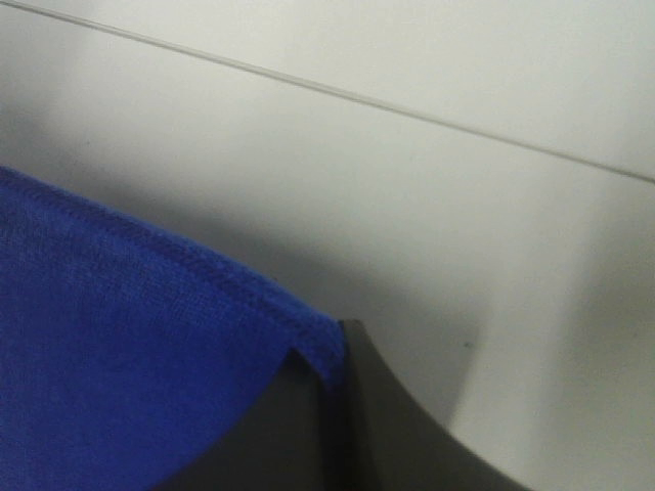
depth of the point at <61, 91>
In inches, please. No need to be exact.
Answer: approx. 11in
For my depth test, please say which of the point at <260, 39> and the point at <472, 233> is the farther object.
Answer: the point at <260, 39>
dist the point at <61, 91> to the point at <567, 376>, in inches? No need to be exact.
Answer: approx. 11in
